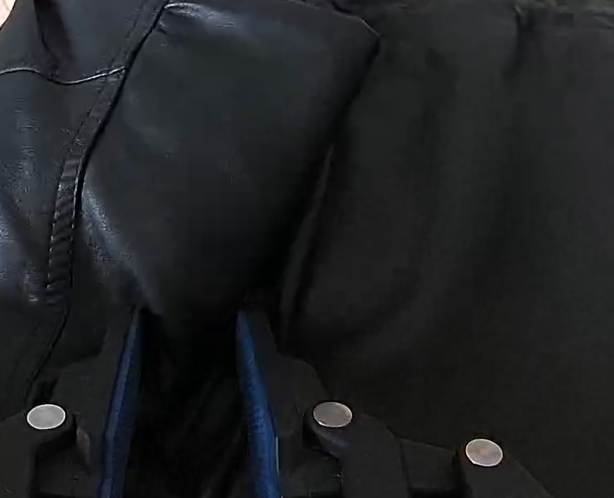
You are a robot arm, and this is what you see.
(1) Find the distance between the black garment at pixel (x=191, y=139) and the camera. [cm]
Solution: Close to 12.1 centimetres.
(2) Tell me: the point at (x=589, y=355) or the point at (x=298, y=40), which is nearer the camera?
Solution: The point at (x=589, y=355) is closer.
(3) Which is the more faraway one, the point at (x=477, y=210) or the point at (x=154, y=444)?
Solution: Looks like the point at (x=477, y=210).
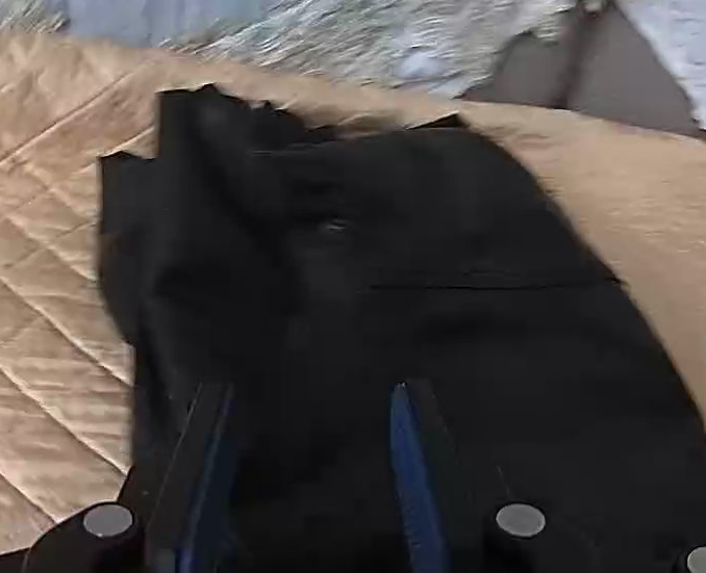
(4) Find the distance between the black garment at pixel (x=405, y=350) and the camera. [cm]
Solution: Close to 21.0 centimetres.
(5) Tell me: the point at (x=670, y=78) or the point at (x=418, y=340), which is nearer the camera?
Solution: The point at (x=418, y=340) is closer.
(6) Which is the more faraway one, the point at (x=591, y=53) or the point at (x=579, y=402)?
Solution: Looks like the point at (x=591, y=53).
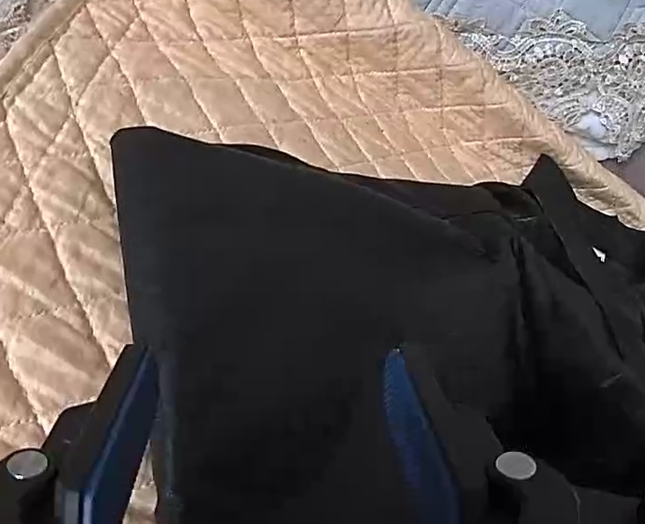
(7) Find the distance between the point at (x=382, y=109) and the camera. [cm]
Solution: Close to 32.9 centimetres.
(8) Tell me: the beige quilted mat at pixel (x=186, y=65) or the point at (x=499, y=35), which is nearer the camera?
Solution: The beige quilted mat at pixel (x=186, y=65) is closer.
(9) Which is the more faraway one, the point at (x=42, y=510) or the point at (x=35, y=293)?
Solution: Looks like the point at (x=35, y=293).
